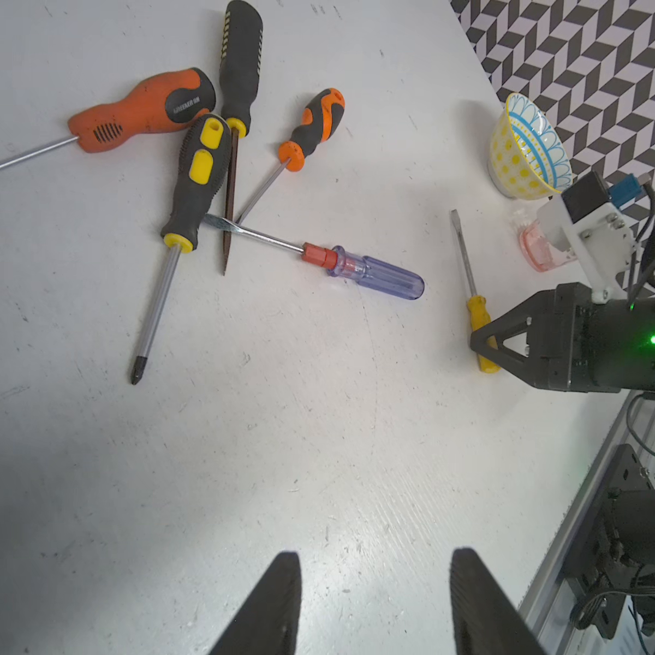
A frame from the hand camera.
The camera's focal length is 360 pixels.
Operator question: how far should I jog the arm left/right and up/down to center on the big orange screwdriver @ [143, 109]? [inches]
left 4.7; up 4.2
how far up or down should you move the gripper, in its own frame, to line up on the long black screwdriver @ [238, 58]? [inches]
up 5.5
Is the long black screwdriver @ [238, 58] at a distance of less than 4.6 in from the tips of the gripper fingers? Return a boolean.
False
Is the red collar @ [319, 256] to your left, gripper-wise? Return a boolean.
True
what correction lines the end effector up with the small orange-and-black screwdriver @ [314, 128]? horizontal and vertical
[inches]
left 1.2; up 4.0
